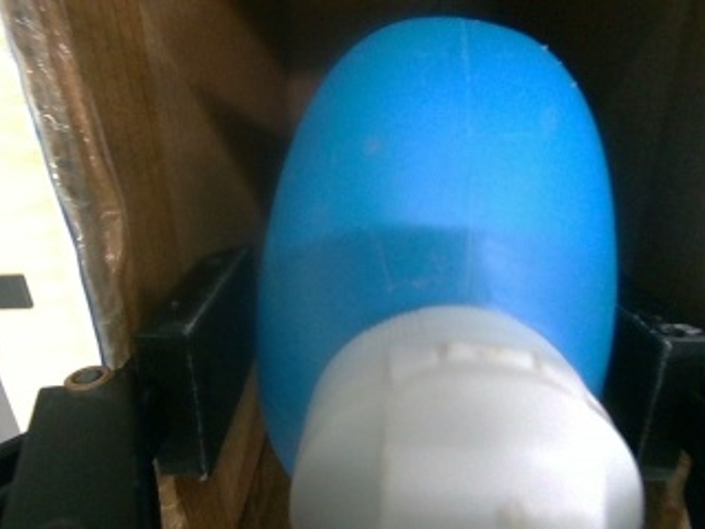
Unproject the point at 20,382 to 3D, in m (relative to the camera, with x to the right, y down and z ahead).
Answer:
(-0.214, 0.076, 0.305)

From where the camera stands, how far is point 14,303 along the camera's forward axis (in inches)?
11.13

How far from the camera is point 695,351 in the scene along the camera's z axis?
6.9 cm

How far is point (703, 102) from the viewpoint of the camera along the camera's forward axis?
8.3 centimetres

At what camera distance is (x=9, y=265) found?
0.274 m

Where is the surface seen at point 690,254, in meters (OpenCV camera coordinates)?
(0.056, -0.002, 0.078)

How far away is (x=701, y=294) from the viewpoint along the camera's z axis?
70 mm

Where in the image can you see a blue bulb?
[435, 188]

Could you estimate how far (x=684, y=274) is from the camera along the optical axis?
0.074m

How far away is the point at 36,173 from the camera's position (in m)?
0.251

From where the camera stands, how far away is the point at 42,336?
0.953ft
